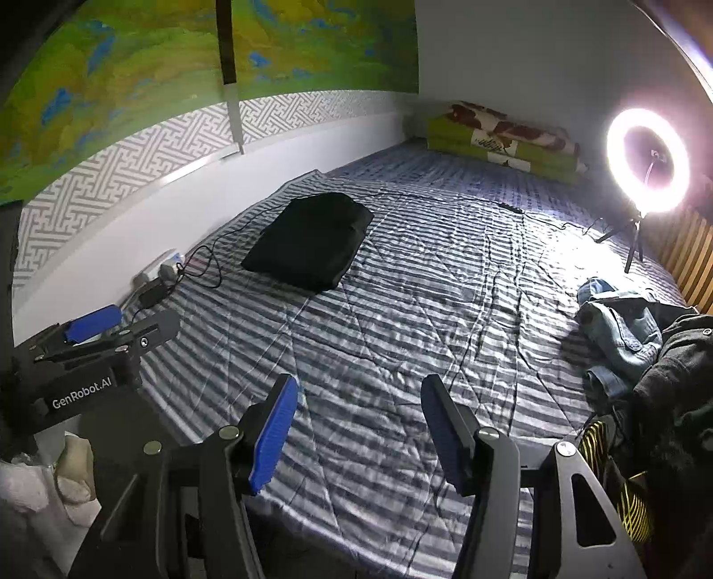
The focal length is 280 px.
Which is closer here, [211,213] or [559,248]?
[559,248]

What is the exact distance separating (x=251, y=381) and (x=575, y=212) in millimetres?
1135

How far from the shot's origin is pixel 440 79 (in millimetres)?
1321

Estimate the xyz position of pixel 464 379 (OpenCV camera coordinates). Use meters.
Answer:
(0.145, 0.094, 0.335)

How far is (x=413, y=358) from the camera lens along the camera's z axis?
369 millimetres

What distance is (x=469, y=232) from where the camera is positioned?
0.597 metres

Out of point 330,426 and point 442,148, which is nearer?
point 330,426

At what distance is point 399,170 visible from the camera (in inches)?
40.78

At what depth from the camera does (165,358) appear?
400 mm

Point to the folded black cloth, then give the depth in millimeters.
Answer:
(313, 240), 537 millimeters

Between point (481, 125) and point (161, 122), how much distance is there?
143.4 centimetres

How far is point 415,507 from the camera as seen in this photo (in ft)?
0.747

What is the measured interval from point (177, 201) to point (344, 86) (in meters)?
0.820

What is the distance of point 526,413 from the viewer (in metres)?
0.285

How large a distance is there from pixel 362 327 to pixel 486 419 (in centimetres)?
22.3

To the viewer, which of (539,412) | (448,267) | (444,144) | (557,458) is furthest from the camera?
(444,144)

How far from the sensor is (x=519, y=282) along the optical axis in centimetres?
45.4

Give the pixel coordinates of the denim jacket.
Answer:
(619, 329)

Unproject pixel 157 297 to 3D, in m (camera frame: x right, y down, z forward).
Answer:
(-0.452, -0.024, 0.517)
